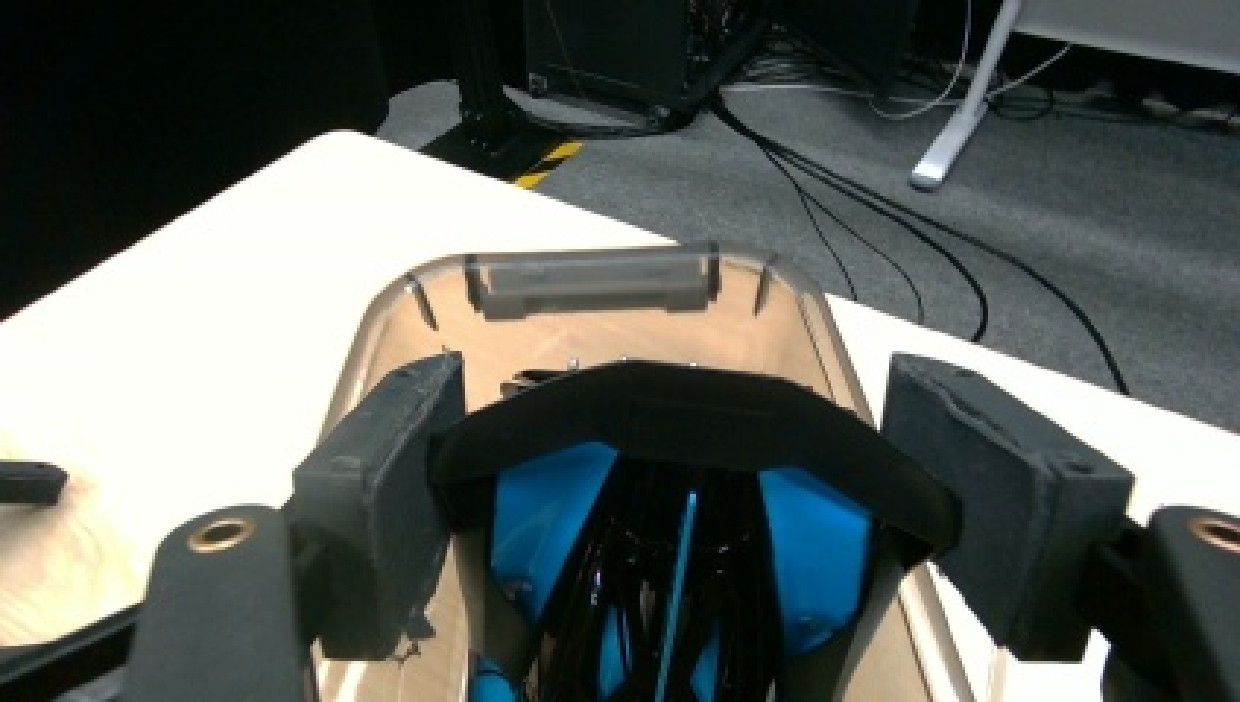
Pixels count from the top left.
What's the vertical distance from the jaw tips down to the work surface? 195 mm
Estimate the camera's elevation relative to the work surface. 285 mm
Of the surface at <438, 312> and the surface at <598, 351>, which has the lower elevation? the surface at <598, 351>
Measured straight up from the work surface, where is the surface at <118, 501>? 0 mm
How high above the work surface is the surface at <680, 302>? 106 mm
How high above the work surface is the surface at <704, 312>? 102 mm
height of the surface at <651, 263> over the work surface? 123 mm
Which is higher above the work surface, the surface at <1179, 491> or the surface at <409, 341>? the surface at <409, 341>
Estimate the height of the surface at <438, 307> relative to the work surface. 114 mm
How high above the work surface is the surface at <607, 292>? 111 mm
